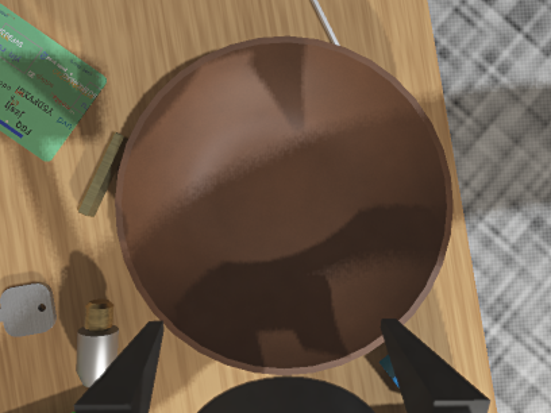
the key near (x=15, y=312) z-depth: 220 mm
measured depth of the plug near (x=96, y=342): 210 mm
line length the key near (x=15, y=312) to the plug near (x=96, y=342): 49 mm
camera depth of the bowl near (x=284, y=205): 230 mm
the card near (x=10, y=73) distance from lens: 217 mm
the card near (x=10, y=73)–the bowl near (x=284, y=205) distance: 158 mm
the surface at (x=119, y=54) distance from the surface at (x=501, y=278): 235 mm
